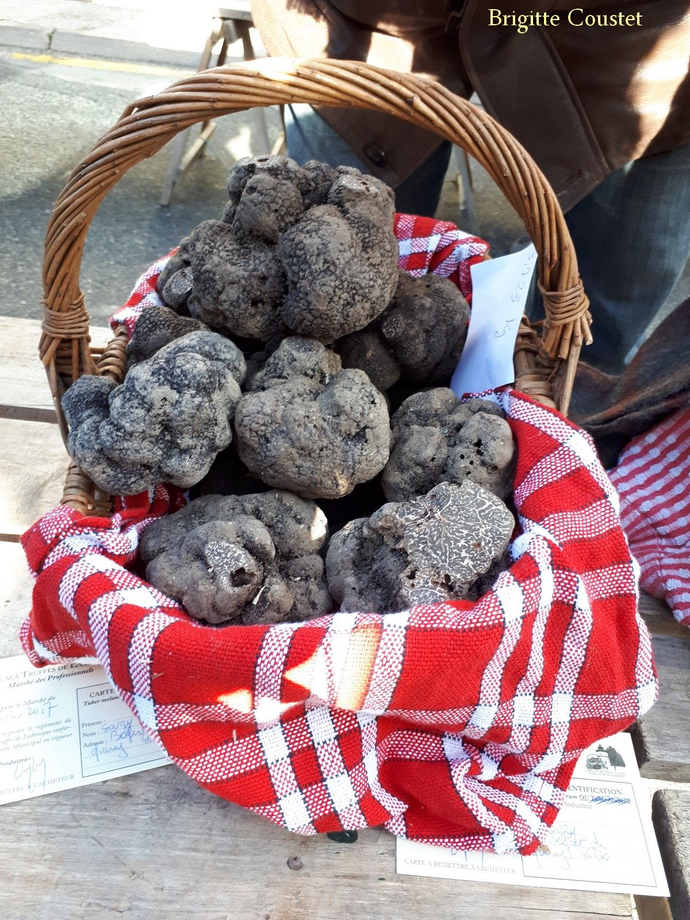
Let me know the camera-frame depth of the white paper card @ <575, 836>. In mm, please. Approximately 514 mm.
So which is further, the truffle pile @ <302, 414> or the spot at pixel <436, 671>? The truffle pile @ <302, 414>.
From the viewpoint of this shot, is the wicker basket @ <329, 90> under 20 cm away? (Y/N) N.
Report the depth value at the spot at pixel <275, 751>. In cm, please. Approximately 49.3 cm.
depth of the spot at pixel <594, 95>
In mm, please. Approximately 756 mm.
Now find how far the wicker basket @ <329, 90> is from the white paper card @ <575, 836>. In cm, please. Approximately 39.7 cm.
